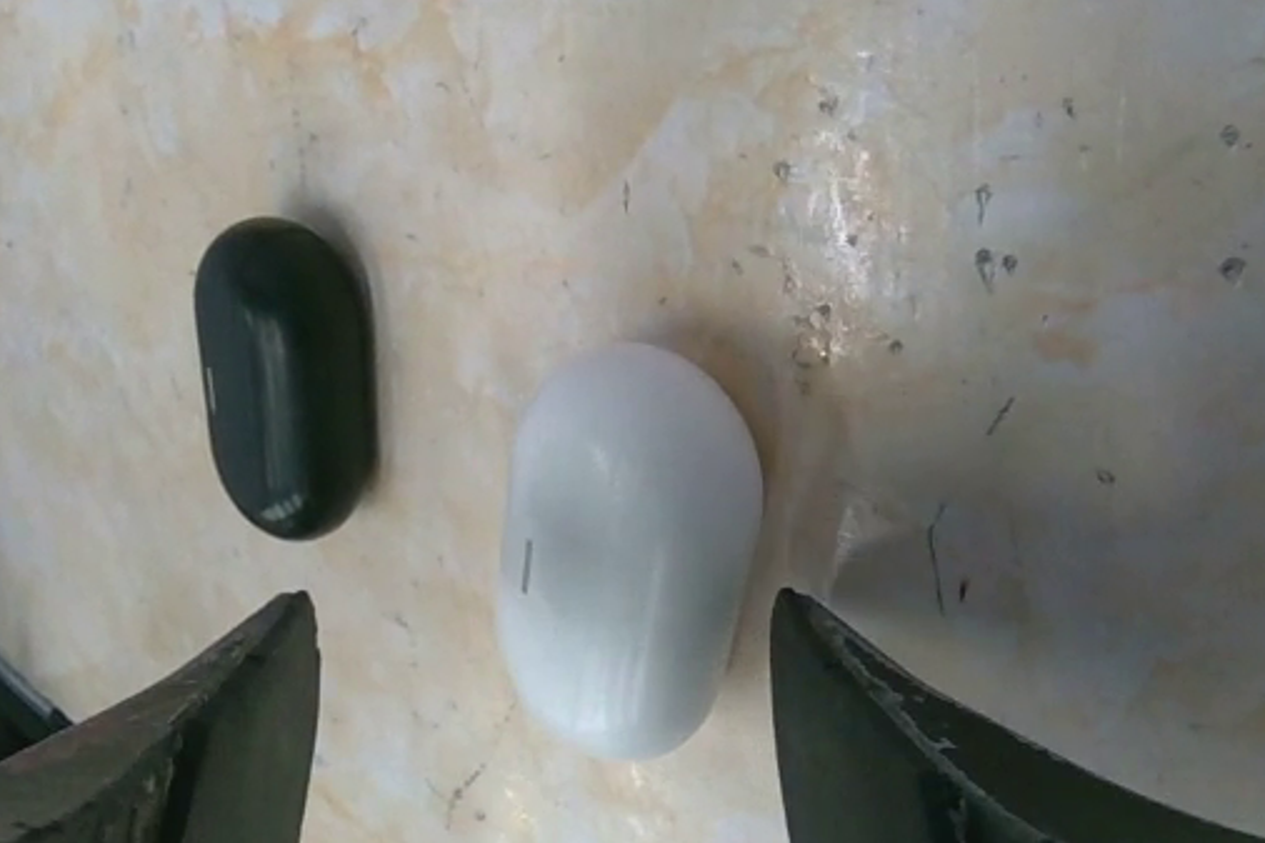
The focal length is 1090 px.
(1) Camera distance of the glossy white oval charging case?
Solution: 6 in
